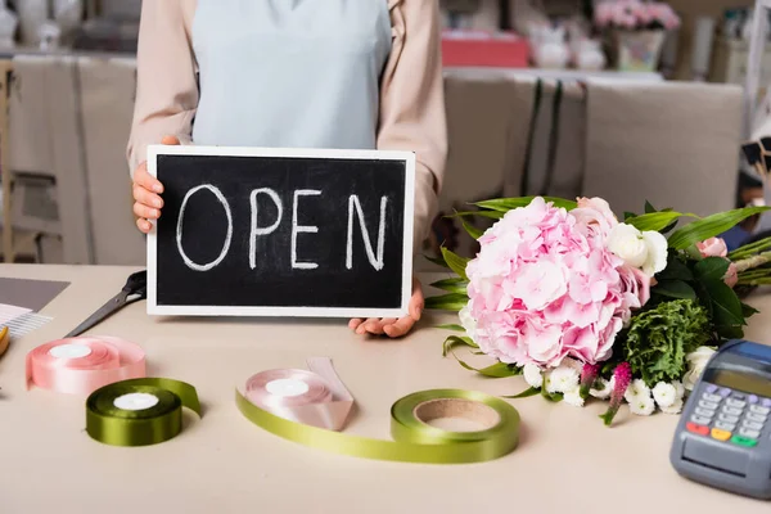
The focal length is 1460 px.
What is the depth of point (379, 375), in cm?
152.2
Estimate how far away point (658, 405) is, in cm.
145.8
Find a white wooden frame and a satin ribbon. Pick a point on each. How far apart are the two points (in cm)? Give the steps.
White wooden frame: pixel (291, 310), depth ≈ 164.4 cm
Satin ribbon: pixel (402, 424), depth ≈ 136.1 cm
Offset across the image ≈ 15.6 cm
Depth offset = 164.4 − 136.1 = 28.3 cm
Straight-line distance = √(offset across the image² + depth offset²) = √(15.6² + 28.3²) = 32.3 cm
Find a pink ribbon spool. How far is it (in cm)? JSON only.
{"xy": [84, 364], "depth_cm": 146.4}
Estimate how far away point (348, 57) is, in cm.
195.0
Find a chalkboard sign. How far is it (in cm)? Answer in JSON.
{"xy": [282, 233], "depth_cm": 164.0}
